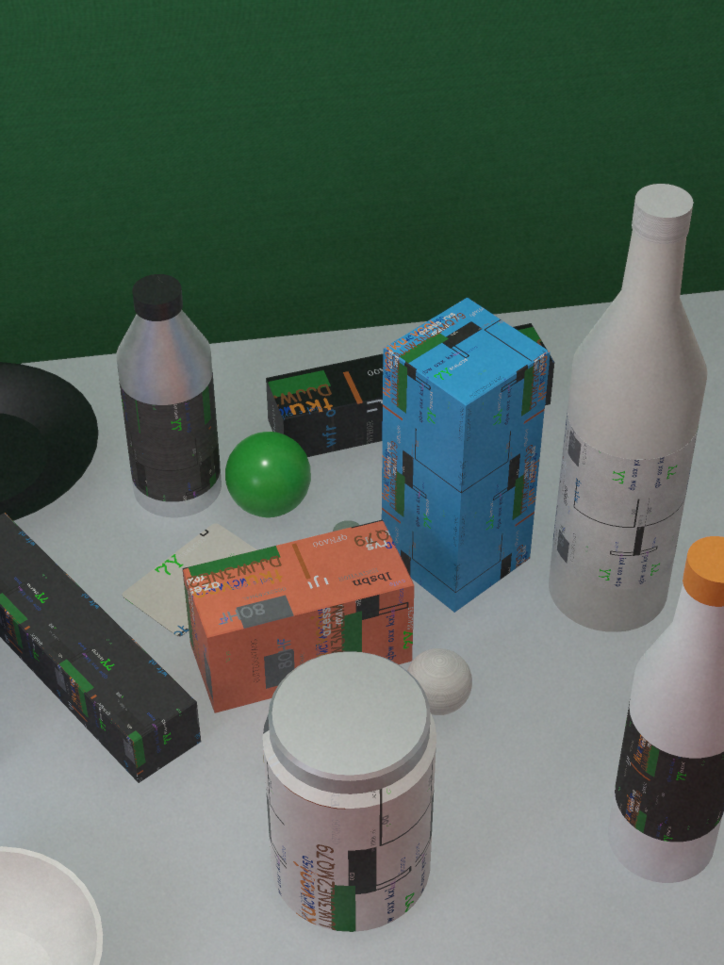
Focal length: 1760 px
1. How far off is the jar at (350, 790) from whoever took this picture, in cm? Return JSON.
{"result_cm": 86.1}
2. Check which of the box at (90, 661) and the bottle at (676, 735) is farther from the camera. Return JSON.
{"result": "box"}
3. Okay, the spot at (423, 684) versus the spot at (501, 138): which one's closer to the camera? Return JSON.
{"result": "spot at (423, 684)"}
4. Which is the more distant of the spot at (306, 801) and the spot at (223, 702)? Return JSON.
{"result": "spot at (223, 702)"}
